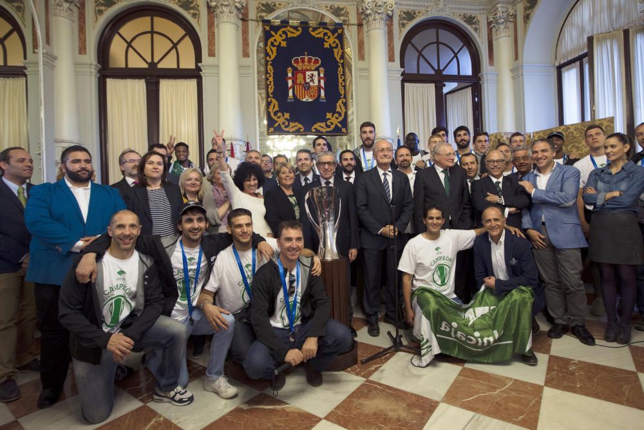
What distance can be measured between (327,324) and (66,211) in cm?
155

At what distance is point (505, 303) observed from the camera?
2.30 m

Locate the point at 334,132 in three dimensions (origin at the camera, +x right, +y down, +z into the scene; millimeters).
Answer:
(232, -1525, 7102)

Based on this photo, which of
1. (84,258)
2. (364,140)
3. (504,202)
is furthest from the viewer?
(364,140)

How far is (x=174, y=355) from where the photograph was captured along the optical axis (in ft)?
6.52

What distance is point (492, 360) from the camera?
2260mm

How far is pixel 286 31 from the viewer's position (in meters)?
6.92

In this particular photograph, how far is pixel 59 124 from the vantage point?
19.8ft

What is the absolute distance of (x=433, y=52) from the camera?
25.4ft

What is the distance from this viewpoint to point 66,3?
605 centimetres

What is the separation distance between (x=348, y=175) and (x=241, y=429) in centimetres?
225

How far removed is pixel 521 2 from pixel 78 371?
8.68 metres

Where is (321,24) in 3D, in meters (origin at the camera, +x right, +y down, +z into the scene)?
(-0.01, -3.49, 7.02)

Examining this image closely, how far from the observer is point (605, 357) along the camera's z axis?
233 cm

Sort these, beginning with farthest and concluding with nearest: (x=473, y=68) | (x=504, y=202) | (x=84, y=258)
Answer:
1. (x=473, y=68)
2. (x=504, y=202)
3. (x=84, y=258)

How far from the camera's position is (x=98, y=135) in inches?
260

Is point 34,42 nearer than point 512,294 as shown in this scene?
No

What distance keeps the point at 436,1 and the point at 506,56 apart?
5.65 ft

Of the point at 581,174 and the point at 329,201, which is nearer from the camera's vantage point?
the point at 329,201

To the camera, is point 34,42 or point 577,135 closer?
point 577,135

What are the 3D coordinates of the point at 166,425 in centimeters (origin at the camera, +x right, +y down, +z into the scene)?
(-72, 97, 177)

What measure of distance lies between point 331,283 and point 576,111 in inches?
276

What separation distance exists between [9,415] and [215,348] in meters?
1.03
